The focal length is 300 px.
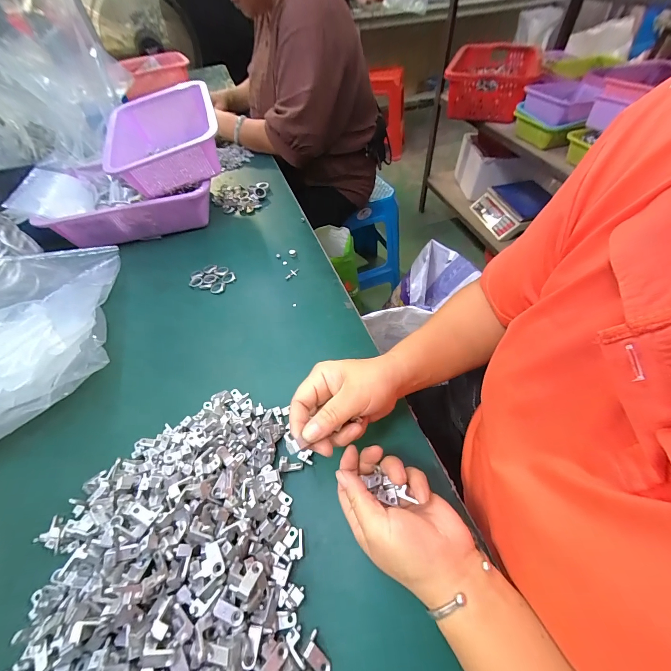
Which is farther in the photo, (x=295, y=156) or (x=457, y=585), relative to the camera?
(x=295, y=156)

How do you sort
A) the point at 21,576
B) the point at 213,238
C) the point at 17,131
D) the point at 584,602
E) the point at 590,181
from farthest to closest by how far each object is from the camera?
the point at 17,131 → the point at 213,238 → the point at 21,576 → the point at 590,181 → the point at 584,602

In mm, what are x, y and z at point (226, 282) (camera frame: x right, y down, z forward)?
(-179, -87, 497)

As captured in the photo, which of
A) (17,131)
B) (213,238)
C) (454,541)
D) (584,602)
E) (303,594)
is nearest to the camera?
(584,602)

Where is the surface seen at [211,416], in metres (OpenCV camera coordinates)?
(-0.134, 0.087, 0.327)

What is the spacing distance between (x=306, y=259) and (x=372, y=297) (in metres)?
0.867

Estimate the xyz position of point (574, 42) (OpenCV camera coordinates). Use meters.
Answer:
(1.222, -1.497, 1.548)

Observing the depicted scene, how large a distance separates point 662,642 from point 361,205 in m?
1.058

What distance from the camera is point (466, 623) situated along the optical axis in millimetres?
192

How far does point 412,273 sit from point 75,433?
0.763 metres

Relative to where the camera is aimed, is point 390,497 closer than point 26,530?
Yes

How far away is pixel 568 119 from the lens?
0.866m

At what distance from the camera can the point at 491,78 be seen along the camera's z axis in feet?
3.252

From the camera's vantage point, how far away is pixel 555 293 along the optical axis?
211mm

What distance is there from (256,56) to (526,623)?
1.100 metres

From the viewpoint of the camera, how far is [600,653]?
0.158 metres

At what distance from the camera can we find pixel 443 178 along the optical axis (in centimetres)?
152.2

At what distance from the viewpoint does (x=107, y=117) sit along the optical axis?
60.7 cm

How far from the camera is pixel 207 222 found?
587 mm

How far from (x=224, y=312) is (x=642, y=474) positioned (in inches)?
18.16

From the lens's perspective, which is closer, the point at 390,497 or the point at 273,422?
the point at 390,497

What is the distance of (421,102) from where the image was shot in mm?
2024

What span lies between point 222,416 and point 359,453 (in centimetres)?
15.4
